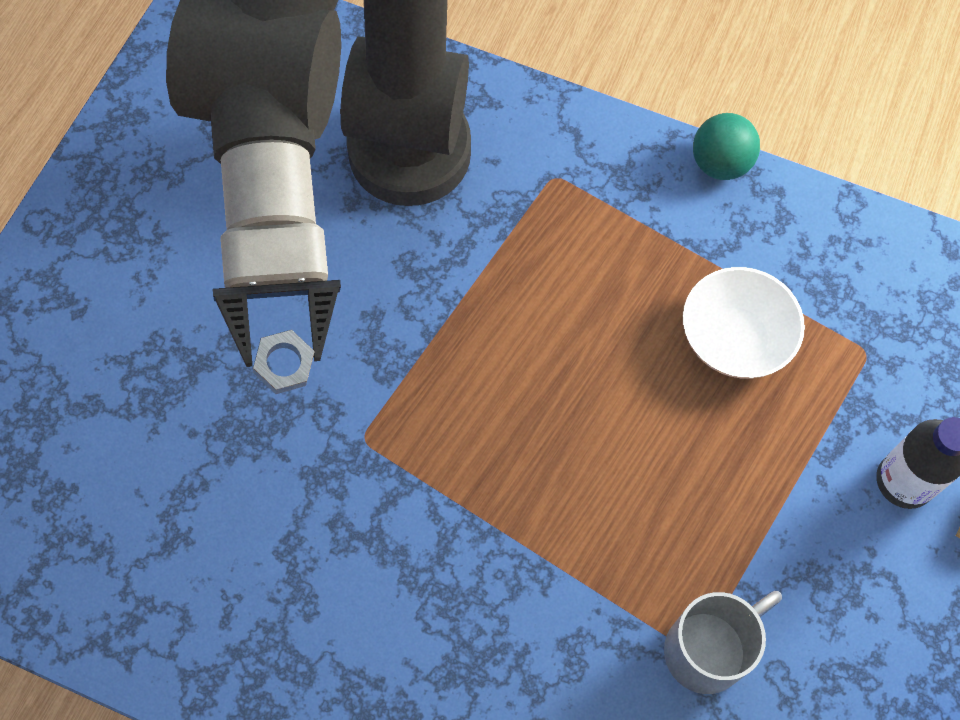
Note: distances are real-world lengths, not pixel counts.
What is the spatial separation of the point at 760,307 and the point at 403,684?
1.613 feet

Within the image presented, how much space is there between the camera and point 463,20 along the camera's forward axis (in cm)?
216.4

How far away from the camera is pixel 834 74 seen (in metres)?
2.130

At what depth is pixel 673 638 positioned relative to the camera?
41.07 inches

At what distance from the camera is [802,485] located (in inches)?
45.38

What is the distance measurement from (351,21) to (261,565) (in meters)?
0.599

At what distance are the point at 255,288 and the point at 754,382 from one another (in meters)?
0.526

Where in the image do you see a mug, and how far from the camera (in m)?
(717, 641), 1.092 m

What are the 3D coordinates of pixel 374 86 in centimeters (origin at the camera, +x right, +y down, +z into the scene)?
(-9.7, -25.1, 114.4)

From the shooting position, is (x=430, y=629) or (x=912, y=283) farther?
(x=912, y=283)

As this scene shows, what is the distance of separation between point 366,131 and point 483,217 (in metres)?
0.157

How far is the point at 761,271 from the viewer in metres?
1.195

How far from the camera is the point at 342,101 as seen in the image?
3.780 feet

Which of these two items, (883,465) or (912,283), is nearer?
(883,465)

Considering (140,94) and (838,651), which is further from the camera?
(140,94)

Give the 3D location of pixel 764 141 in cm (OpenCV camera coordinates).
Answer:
(47.3, -36.3, 207.6)

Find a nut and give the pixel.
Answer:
(283,342)

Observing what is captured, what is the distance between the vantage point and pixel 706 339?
1.204m

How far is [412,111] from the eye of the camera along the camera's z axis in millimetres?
1147
